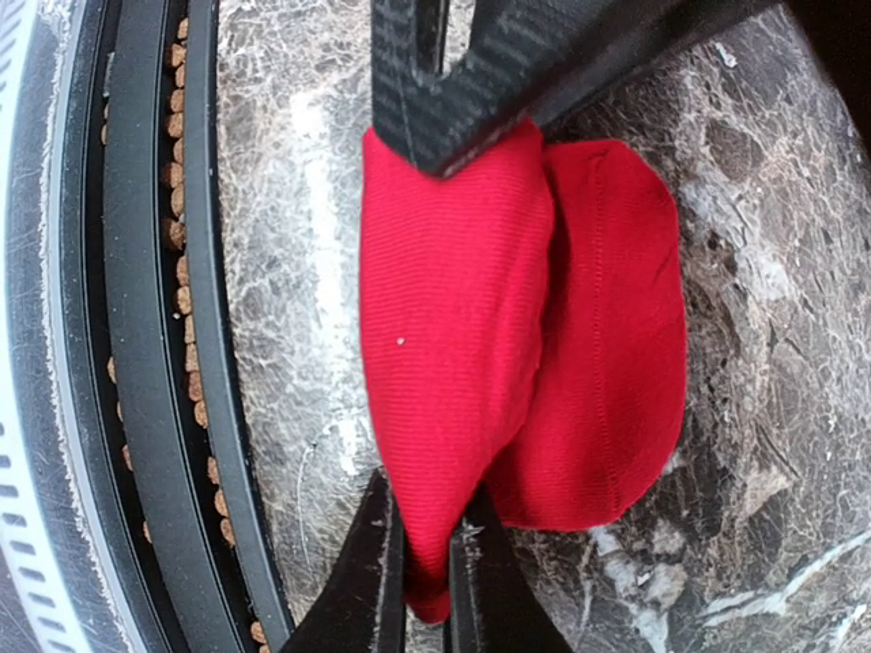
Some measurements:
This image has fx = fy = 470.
The side-to-side move that centers the gripper on the red sock @ <524, 325> is 1.5 cm right.
In camera coordinates, the red sock @ <524, 325> has a depth of 7.2 cm.
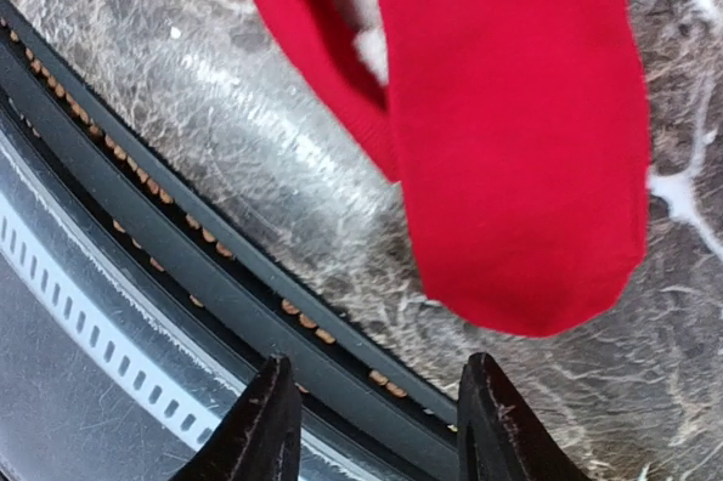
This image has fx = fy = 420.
The side-to-side move that centers the gripper on the red fabric @ <508, 120> is 3.4 cm right.
In camera coordinates, the red fabric @ <508, 120> has a depth of 10.8 cm.
